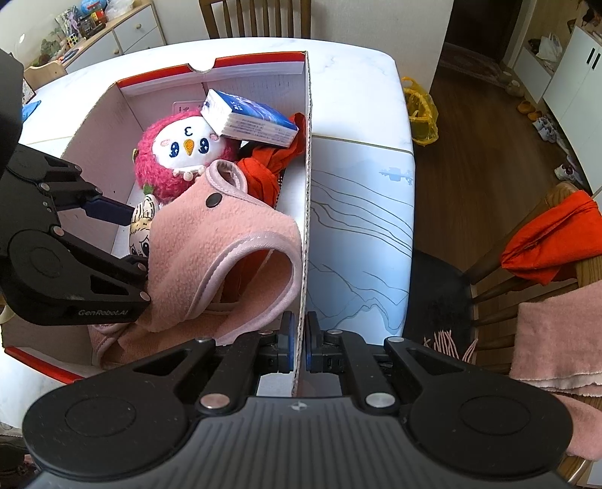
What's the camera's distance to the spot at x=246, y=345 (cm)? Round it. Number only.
9
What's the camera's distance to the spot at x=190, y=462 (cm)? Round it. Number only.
4
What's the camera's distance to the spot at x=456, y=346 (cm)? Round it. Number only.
49
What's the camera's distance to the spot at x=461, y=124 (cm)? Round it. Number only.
132
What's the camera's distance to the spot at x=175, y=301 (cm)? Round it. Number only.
14
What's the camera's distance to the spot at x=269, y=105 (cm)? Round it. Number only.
26
